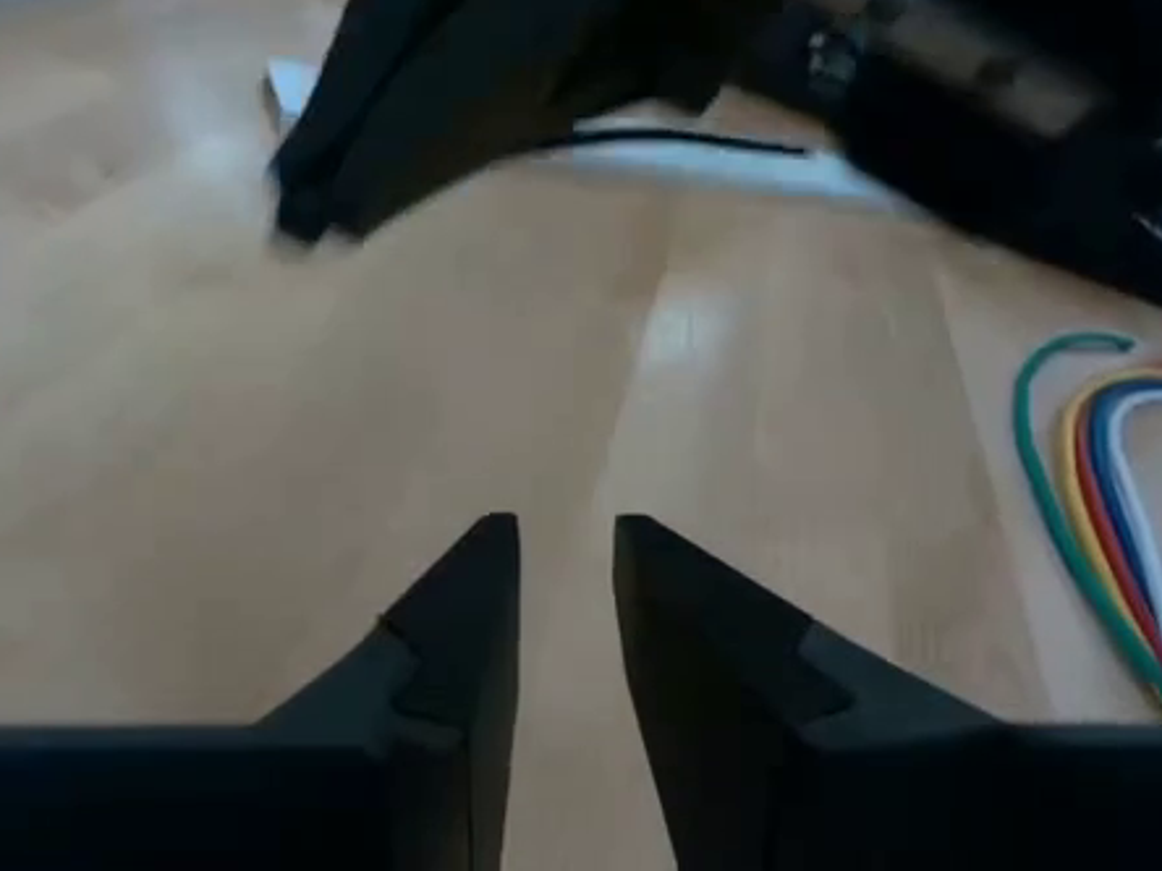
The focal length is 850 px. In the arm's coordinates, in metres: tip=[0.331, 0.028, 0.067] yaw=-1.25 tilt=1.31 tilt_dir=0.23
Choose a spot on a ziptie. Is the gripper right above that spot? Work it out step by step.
Ziptie: pixel (689, 142)
Where the gripper would land: (430, 817)
Error right in the picture ~ 0.108 m
Error up in the picture ~ 0.364 m
Picture right, in the arm's axes = (cos(yaw), sin(yaw)) = (cos(-1.25), sin(-1.25)) = (0.315, -0.949)
Picture up, in the arm's axes = (-sin(yaw), cos(yaw)) = (0.949, 0.315)
Move = error right * picture right + error up * picture up = 0.108 * (0.315, -0.949) + 0.364 * (0.949, 0.315) = (0.379, 0.012) m
New position = tip + move = (0.331, 0.028) + (0.379, 0.012) = (0.710, 0.040) m
Distance to move = sqrt(0.379**2 + 0.012**2) = 0.379 m
Lined up (within 0.02 m)? 0.379 >= 0.02, so no
